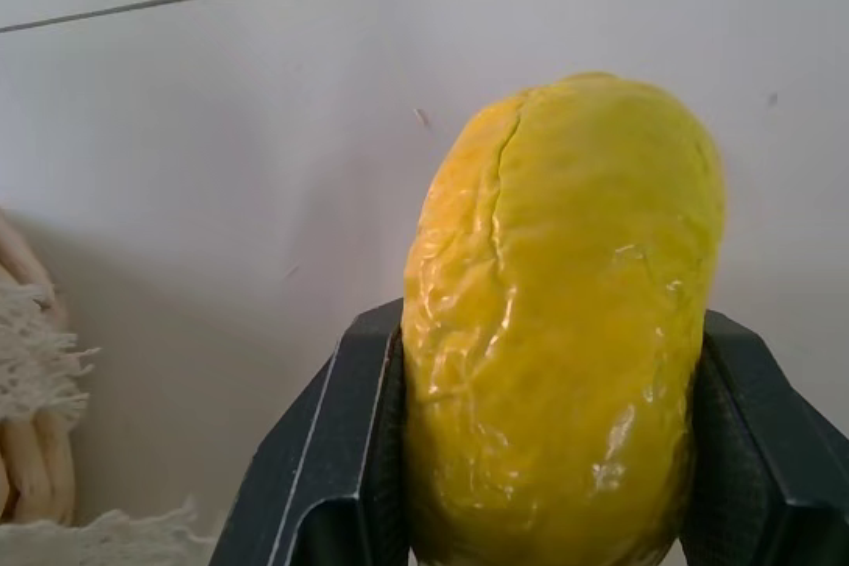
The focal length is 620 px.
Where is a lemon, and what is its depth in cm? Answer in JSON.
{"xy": [558, 331], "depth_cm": 6.2}
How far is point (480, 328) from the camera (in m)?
0.064
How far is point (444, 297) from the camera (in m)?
0.067
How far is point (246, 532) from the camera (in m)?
0.055
